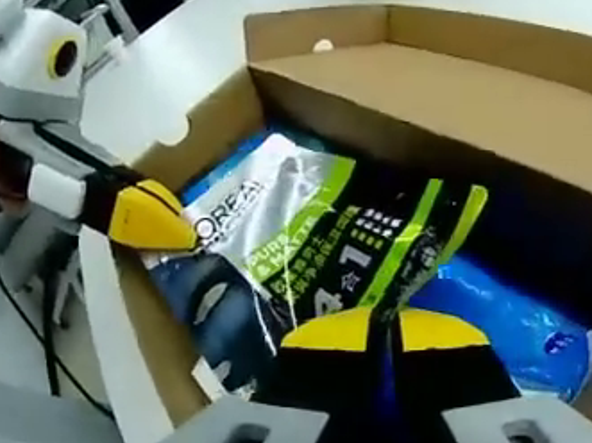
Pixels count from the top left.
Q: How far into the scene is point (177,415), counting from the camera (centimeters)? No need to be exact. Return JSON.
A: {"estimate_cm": 13}
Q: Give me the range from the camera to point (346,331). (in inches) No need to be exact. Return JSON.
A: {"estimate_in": 4}
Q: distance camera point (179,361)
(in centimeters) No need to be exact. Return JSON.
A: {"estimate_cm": 17}
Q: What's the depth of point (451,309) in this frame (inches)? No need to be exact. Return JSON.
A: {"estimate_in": 6}
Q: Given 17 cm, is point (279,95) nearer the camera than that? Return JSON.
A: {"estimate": false}
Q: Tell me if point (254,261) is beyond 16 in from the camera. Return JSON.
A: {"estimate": false}
